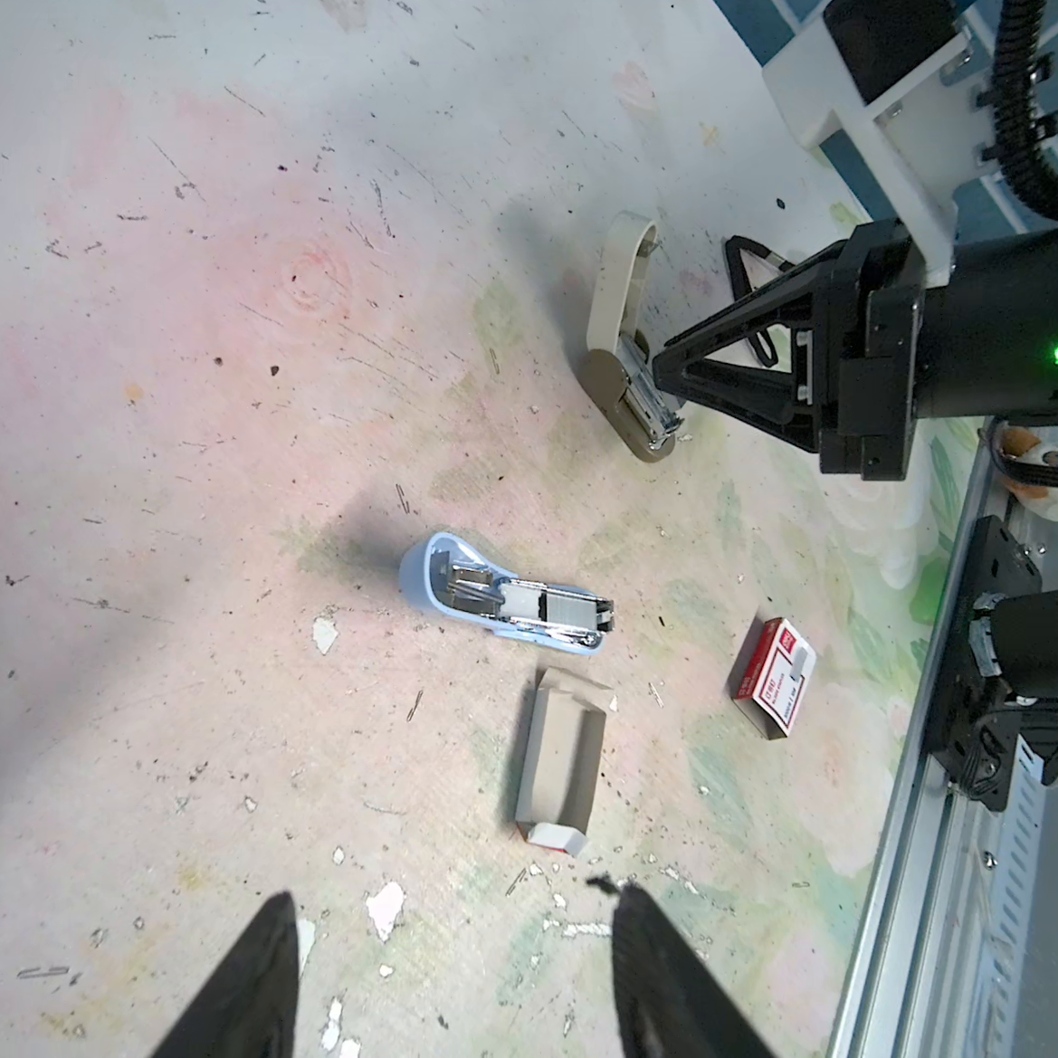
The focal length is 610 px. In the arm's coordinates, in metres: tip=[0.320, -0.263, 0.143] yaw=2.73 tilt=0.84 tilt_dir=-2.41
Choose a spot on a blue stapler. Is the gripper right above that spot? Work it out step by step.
Blue stapler: at (501, 620)
Where the gripper would land: (282, 831)
Gap right in the image ≈ 0.077 m
Gap up in the image ≈ 0.071 m
Image right, in the arm's axes = (cos(yaw), sin(yaw)) = (cos(2.73), sin(2.73)) = (-0.916, 0.400)
Image up, in the arm's axes = (-sin(yaw), cos(yaw)) = (-0.400, -0.916)
Move = gap right · image right + gap up · image up = 0.077 · (-0.916, 0.400) + 0.071 · (-0.400, -0.916) = (-0.099, -0.034) m
New position = tip + move = (0.320, -0.263) + (-0.099, -0.034) = (0.221, -0.297) m
Distance to move = √((-0.099)² + (-0.034)²) = 0.105 m
Lined up (within 0.02 m)? 0.105 ≥ 0.02, so no
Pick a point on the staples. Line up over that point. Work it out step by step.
Staples: at (558, 762)
Where the gripper would land: (282, 831)
Gap right in the image ≈ 0.113 m
Gap up in the image ≈ 0.020 m
Image right, in the arm's axes = (cos(yaw), sin(yaw)) = (cos(2.73), sin(2.73)) = (-0.916, 0.400)
Image up, in the arm's axes = (-sin(yaw), cos(yaw)) = (-0.400, -0.916)
Move = gap right · image right + gap up · image up = 0.113 · (-0.916, 0.400) + 0.020 · (-0.400, -0.916) = (-0.112, 0.027) m
New position = tip + move = (0.320, -0.263) + (-0.112, 0.027) = (0.208, -0.236) m
Distance to move = √((-0.112)² + 0.027²) = 0.115 m
Lined up before moving (within 0.02 m)? 0.115 ≥ 0.02, so no
